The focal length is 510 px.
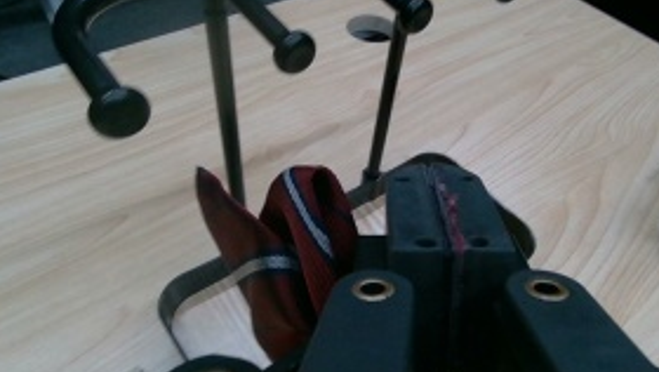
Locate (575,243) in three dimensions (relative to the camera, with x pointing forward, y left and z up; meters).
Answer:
(0.328, -0.165, -0.039)

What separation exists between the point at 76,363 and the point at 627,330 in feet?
0.995

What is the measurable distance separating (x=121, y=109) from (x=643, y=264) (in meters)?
0.330

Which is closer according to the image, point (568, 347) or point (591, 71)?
point (568, 347)

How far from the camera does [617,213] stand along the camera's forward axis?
0.347 metres

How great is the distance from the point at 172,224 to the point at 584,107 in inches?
13.59

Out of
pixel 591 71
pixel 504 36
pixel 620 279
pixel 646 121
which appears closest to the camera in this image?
pixel 620 279

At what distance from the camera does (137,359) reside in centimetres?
27.3

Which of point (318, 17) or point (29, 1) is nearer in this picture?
point (318, 17)

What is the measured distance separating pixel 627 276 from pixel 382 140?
0.182 metres

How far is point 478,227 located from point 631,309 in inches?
10.71

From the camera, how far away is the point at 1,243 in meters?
0.316

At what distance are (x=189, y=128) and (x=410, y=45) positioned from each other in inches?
8.48

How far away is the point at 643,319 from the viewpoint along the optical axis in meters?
0.292

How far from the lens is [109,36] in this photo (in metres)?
1.566

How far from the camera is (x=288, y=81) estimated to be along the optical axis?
16.82 inches

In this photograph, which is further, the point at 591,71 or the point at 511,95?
the point at 591,71

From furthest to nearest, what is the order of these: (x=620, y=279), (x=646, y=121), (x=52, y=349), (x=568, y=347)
(x=646, y=121) > (x=620, y=279) > (x=52, y=349) > (x=568, y=347)

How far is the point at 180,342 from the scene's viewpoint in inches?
10.76

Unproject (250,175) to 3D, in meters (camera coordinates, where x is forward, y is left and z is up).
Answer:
(0.358, 0.053, 0.007)

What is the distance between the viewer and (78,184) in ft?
1.141

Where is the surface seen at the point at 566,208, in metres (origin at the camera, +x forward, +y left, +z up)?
(0.347, -0.167, -0.016)

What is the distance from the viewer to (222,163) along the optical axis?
364 mm
